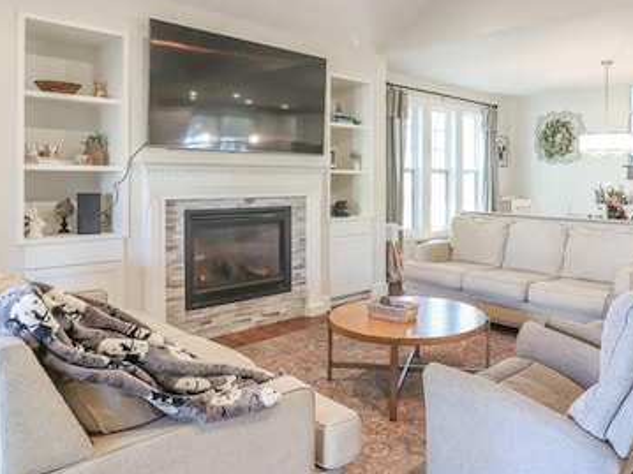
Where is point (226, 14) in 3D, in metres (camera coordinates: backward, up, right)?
(-4.52, 1.85, -0.73)

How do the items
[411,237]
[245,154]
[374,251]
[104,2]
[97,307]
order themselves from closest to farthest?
[97,307] < [104,2] < [245,154] < [374,251] < [411,237]

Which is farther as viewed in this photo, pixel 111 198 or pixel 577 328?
pixel 111 198

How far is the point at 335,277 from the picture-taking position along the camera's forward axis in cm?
550

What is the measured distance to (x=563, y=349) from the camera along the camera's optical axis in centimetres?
240

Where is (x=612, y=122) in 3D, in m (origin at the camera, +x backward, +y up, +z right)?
(-7.27, 1.67, 4.34)

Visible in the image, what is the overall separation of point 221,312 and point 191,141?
4.66 feet

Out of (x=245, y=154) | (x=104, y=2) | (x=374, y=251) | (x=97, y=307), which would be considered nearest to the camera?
(x=97, y=307)

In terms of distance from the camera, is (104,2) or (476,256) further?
(476,256)

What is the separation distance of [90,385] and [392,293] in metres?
4.77

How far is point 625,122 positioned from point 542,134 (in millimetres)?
1244

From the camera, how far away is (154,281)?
431cm

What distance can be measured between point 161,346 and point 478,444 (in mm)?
1097

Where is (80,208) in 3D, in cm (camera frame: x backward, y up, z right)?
(-416, 22, -164)

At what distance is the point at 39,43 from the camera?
4.10 m

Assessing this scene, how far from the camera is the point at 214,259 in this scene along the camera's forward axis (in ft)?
15.4

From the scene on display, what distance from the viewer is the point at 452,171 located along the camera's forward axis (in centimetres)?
751

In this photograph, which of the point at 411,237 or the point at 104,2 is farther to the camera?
the point at 411,237

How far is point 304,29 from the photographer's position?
4.91m

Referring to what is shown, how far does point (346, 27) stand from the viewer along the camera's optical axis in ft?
16.6

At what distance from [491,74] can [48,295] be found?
6088mm

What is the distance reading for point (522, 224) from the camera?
187 inches

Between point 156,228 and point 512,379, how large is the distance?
293 cm
